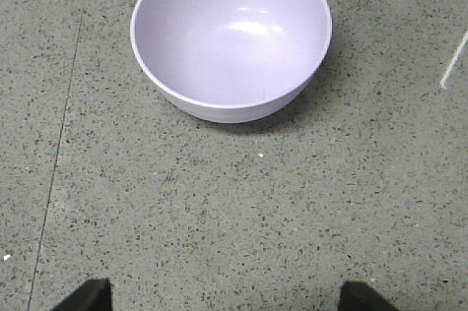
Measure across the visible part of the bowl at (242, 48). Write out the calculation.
Physical size ≈ 12.6 cm
Endpoints: (133, 48), (327, 48)
Size in pixels = 327 - 133 = 194 px
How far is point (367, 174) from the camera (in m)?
0.342
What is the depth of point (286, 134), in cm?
35.5
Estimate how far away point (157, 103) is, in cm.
36.9
